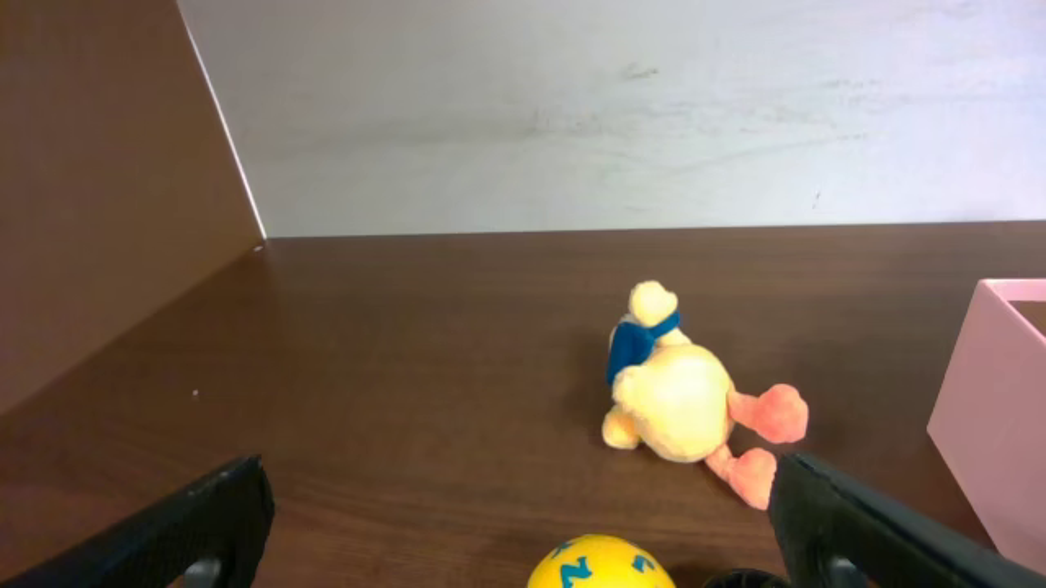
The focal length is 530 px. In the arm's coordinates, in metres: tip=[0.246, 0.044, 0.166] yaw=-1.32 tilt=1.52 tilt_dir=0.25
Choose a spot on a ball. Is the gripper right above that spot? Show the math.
Ball: pixel (597, 562)
Spot straight below the gripper: below the picture
Gap right in the picture ≈ 0.016 m
Gap up in the picture ≈ 0.058 m
Picture right, in the arm's axes = (cos(yaw), sin(yaw)) = (cos(-1.32), sin(-1.32)) = (0.248, -0.969)
Picture up, in the arm's axes = (-sin(yaw), cos(yaw)) = (0.969, 0.248)
Move = gap right × picture right + gap up × picture up = 0.016 × (0.248, -0.969) + 0.058 × (0.969, 0.248) = (0.060, -0.001) m
Target = tip + move = (0.246, 0.044) + (0.060, -0.001) = (0.306, 0.043) m
Length of the move = √(0.060² + (-0.001)²) = 0.060 m
Lined up (within 0.02 m)? 0.060 ≥ 0.02, so no
